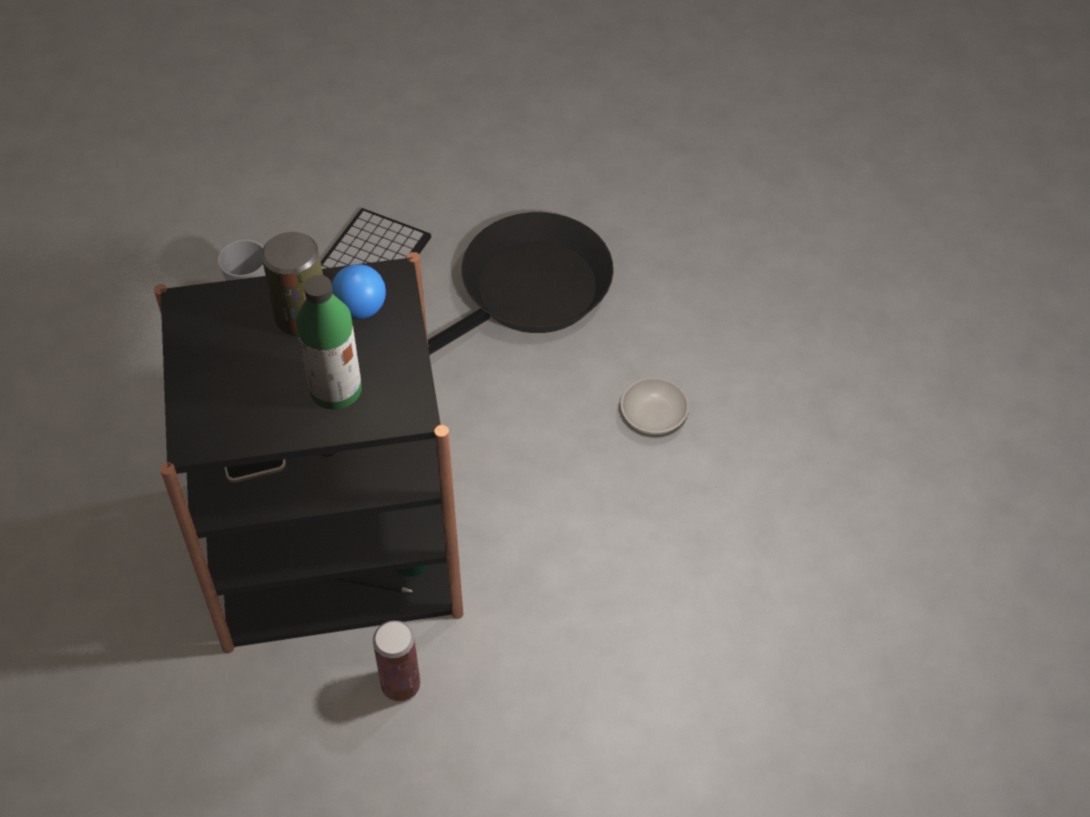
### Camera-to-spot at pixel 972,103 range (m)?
2.80

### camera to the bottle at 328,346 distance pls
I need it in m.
1.77

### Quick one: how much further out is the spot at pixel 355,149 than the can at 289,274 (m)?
0.90

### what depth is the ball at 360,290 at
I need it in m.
1.90

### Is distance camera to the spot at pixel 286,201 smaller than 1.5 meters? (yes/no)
No

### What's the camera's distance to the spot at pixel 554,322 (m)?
2.50

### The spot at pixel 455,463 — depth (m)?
2.35

